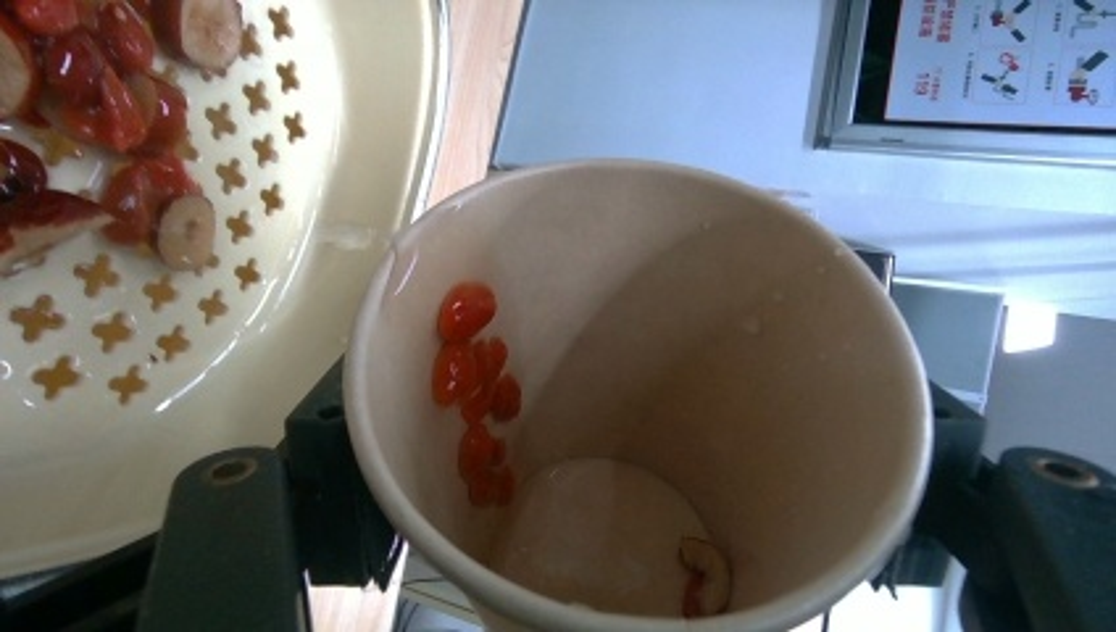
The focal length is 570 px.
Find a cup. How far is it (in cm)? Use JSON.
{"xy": [719, 427], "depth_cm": 11.6}
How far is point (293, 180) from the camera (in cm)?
13.8
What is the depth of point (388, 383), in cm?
7.6
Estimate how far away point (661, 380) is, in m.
0.126
